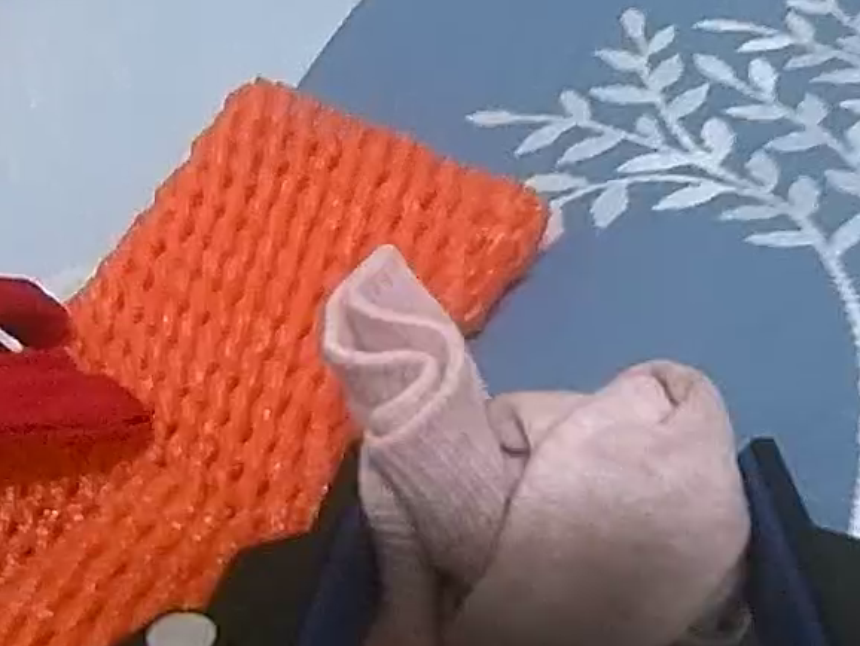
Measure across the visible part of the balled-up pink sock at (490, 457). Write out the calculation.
True size ≈ 4.7 cm
Endpoints: (362, 485), (724, 408)
Size in the image = √((724 − 362)² + (485 − 408)²) = 370 px
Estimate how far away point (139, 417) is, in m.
0.16
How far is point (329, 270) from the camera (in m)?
0.18
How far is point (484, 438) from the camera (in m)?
0.10
